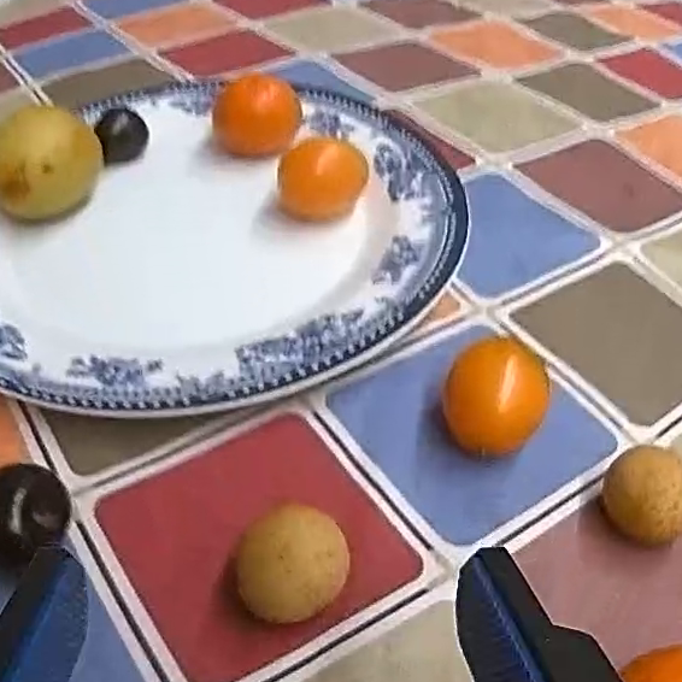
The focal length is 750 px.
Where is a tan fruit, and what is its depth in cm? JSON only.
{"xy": [292, 563], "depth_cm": 16.5}
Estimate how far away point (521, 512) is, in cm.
19.4
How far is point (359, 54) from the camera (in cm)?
41.3
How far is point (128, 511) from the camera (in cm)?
20.1
